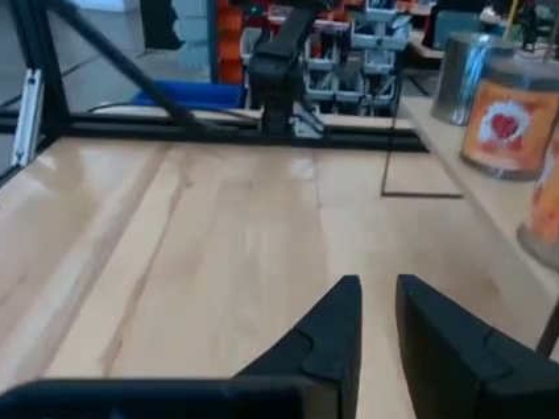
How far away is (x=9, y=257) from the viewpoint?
486 millimetres

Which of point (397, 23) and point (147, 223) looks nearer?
point (147, 223)

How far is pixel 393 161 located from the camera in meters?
0.74

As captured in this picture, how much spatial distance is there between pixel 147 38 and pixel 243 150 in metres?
3.83

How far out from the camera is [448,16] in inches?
87.19

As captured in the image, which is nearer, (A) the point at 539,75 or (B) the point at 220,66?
(A) the point at 539,75

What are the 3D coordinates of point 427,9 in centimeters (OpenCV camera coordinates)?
(87.8, -118.2, 245.7)

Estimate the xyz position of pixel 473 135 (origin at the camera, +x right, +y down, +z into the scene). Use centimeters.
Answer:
(16.8, -6.5, 35.3)

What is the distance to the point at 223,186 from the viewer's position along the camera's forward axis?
2.095 ft

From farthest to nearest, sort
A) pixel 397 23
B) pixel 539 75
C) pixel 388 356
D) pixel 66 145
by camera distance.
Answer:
pixel 397 23 > pixel 66 145 > pixel 388 356 > pixel 539 75

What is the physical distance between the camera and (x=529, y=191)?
1.090 ft

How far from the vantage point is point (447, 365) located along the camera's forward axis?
6.6cm

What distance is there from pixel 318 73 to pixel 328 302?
97.09 inches

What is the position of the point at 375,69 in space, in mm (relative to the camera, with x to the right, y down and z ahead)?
(544, -793, 2387)

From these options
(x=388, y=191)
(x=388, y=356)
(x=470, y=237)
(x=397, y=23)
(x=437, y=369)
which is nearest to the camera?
(x=437, y=369)

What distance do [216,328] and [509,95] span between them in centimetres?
32.1

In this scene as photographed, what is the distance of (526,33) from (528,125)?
2.87 meters

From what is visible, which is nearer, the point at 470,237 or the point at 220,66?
the point at 470,237

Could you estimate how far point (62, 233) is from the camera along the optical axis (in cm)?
52.7

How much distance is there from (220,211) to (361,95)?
6.727ft

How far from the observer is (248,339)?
389mm

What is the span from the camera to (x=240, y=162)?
0.71 m

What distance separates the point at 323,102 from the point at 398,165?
1.82 meters
